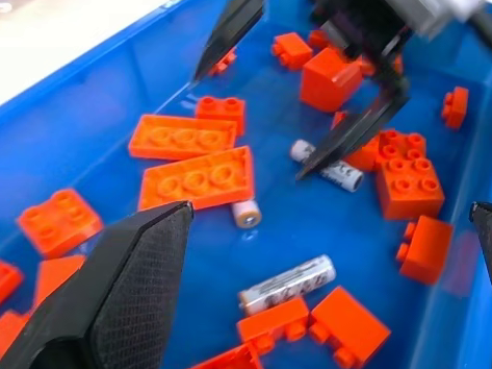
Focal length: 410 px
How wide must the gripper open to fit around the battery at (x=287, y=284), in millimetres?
Around 12mm across.
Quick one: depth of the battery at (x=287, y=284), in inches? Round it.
The camera is 7in from the battery at (x=287, y=284).
